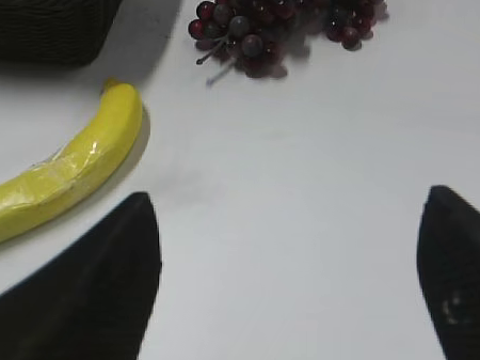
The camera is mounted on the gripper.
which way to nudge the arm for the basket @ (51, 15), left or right Left!
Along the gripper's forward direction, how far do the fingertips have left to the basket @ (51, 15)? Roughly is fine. 30 centimeters.
